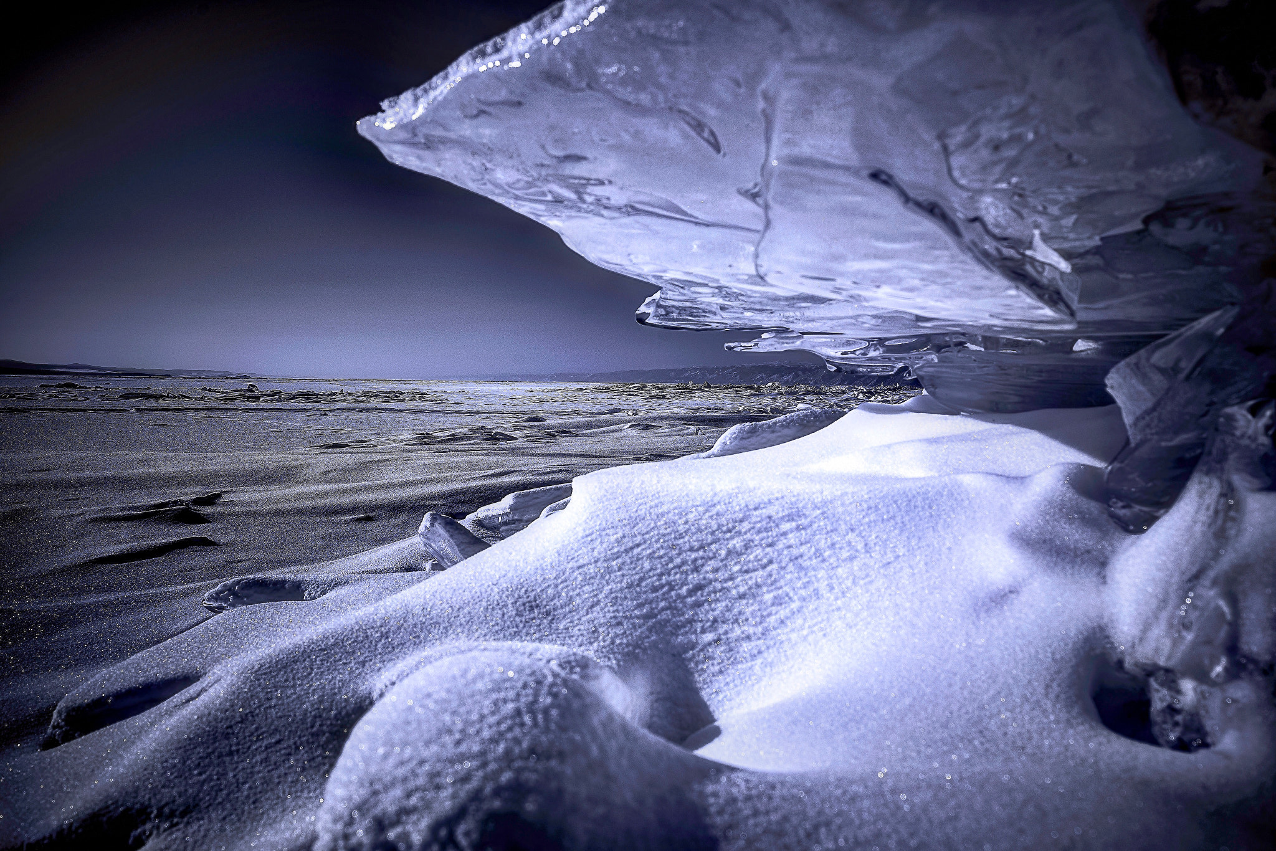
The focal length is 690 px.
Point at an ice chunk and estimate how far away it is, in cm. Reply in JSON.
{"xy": [769, 432], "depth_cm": 168.4}
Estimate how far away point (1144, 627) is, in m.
0.723
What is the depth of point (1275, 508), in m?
0.727
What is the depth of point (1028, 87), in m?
0.709
